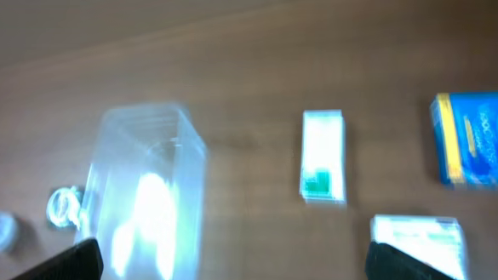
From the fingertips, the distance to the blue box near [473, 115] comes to 37.9 cm.
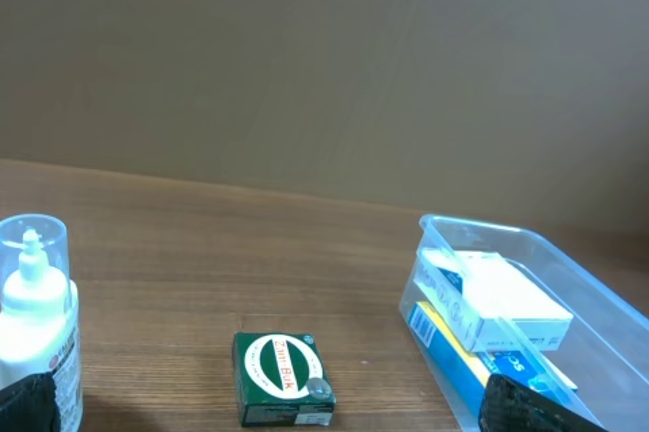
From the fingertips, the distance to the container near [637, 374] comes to 35.5 cm.
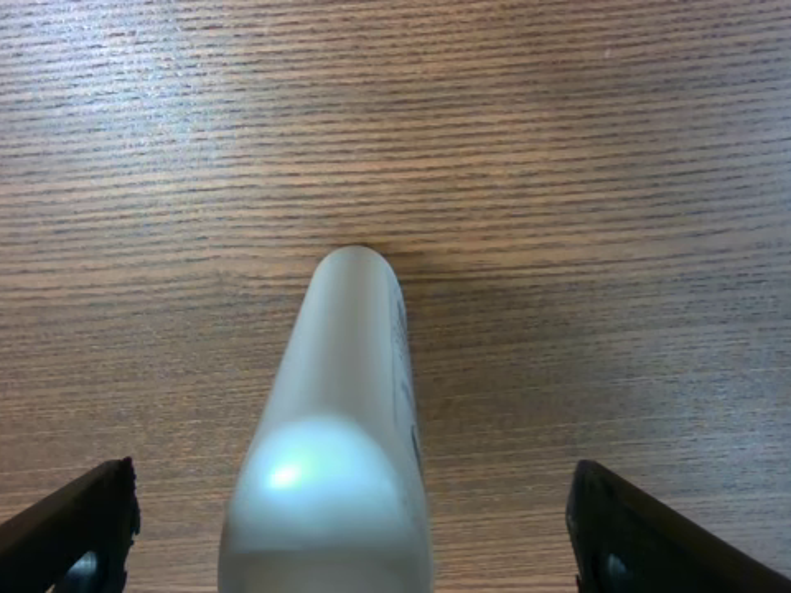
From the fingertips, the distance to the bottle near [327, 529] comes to 2.9 cm.
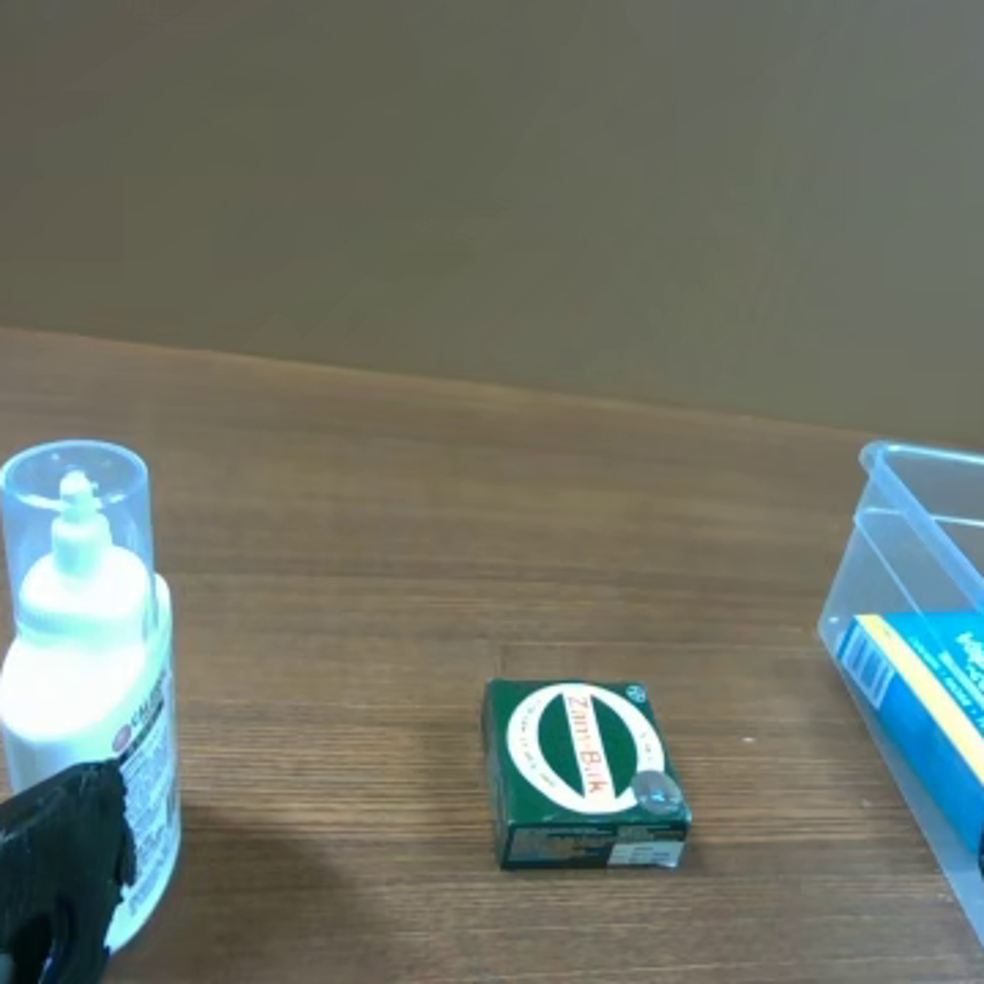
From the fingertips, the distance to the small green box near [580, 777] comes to 20.8 cm.
